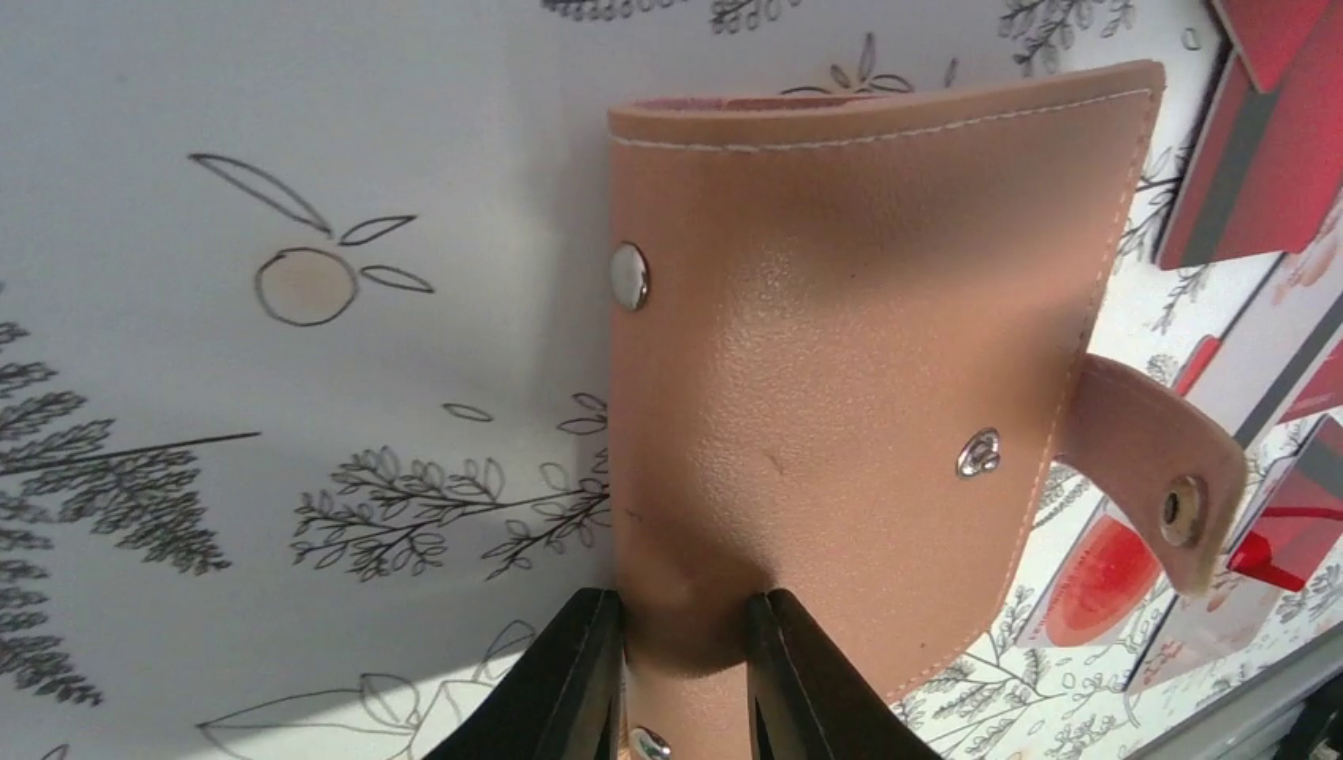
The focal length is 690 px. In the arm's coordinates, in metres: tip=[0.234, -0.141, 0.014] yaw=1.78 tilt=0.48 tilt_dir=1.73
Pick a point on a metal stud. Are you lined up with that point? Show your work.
Metal stud: pixel (627, 260)
Going straight down, the gripper lands at: (687, 625)
Gap right in the image ~ -0.005 m
Gap up in the image ~ 0.053 m
Image right, in the arm's axes = (cos(yaw), sin(yaw)) = (cos(1.78), sin(1.78)) = (-0.208, 0.978)
Image up, in the arm's axes = (-sin(yaw), cos(yaw)) = (-0.978, -0.208)
Move = gap right * image right + gap up * image up = -0.005 * (-0.208, 0.978) + 0.053 * (-0.978, -0.208) = (-0.051, -0.016) m
Goal = tip + move = (0.234, -0.141) + (-0.051, -0.016) = (0.183, -0.157) m
Distance to move = sqrt((-0.051)**2 + (-0.016)**2) = 0.053 m
Lined up (within 0.02 m)? 0.053 >= 0.02, so no
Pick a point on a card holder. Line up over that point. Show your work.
Card holder: pixel (865, 238)
Going straight down, the gripper lands at: (687, 625)
Gap right in the image ~ 0.019 m
Gap up in the image ~ 0.054 m
Image right, in the arm's axes = (cos(yaw), sin(yaw)) = (cos(1.78), sin(1.78)) = (-0.208, 0.978)
Image up, in the arm's axes = (-sin(yaw), cos(yaw)) = (-0.978, -0.208)
Move = gap right * image right + gap up * image up = 0.019 * (-0.208, 0.978) + 0.054 * (-0.978, -0.208) = (-0.057, 0.007) m
Goal = tip + move = (0.234, -0.141) + (-0.057, 0.007) = (0.177, -0.134) m
Distance to move = sqrt((-0.057)**2 + 0.007**2) = 0.057 m
Lined up before moving (within 0.02 m)? 0.057 >= 0.02, so no
